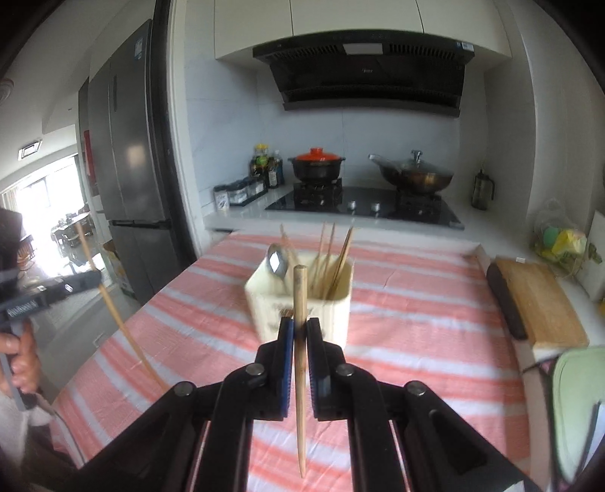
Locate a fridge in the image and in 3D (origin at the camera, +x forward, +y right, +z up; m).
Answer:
[129, 181], at (0.897, -0.857, 0.408)

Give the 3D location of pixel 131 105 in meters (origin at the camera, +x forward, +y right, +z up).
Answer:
(0.665, -0.760, 0.710)

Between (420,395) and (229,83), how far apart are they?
4.056 feet

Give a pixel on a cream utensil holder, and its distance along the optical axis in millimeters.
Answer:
(336, 314), 319 millimeters

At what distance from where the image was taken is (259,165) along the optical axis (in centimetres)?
113.0

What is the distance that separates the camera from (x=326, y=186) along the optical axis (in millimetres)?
951

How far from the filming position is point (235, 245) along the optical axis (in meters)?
0.762

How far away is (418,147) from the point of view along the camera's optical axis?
3.111ft

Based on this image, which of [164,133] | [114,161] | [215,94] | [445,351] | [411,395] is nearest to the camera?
[411,395]

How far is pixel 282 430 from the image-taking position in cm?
26.0

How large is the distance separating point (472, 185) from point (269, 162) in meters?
1.093

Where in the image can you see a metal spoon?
(277,262)

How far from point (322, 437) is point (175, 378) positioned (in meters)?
0.265

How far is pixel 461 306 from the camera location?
0.419m

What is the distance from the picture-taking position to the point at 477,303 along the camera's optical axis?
1.370ft

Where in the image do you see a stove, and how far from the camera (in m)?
[363, 204], 0.876 m

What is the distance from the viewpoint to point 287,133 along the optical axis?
114.9cm

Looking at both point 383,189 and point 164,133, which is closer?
point 164,133

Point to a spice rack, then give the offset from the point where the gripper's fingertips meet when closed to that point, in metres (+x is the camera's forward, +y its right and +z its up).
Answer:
(242,190), offset (0.836, -0.244, 0.349)

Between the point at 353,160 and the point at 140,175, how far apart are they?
1.061m

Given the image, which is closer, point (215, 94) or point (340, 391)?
point (340, 391)

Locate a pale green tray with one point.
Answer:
[577, 408]

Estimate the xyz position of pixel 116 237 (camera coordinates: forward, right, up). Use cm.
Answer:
(122.7, -124.4, 16.7)
